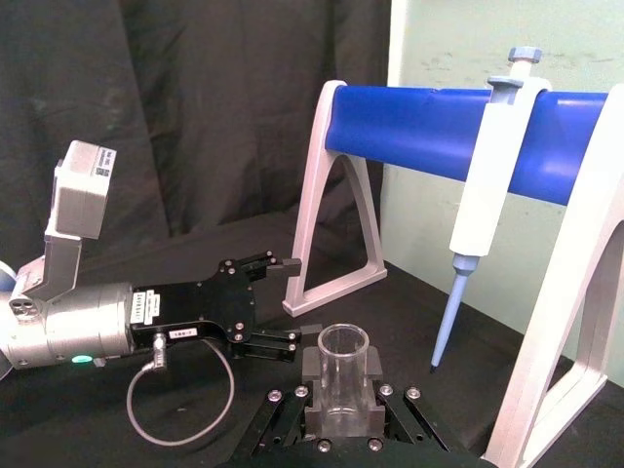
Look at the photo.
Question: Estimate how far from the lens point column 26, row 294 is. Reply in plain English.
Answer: The depth of point column 26, row 294 is 24.9cm.

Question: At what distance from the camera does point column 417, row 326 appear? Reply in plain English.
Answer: Point column 417, row 326 has a depth from the camera of 47.8cm.

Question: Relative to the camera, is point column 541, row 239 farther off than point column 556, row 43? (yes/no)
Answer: yes

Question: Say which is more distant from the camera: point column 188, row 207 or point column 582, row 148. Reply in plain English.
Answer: Of the two, point column 188, row 207 and point column 582, row 148, the farther is point column 188, row 207.

